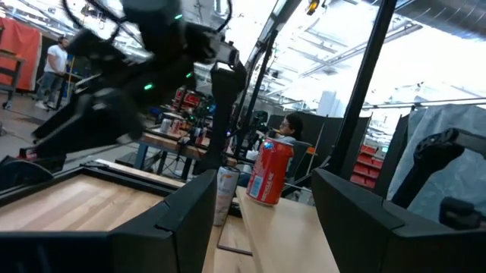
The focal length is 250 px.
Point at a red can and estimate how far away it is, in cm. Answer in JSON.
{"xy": [266, 185], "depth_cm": 45.4}
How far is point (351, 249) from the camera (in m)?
0.07
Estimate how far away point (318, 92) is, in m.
5.14
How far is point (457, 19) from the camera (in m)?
2.28
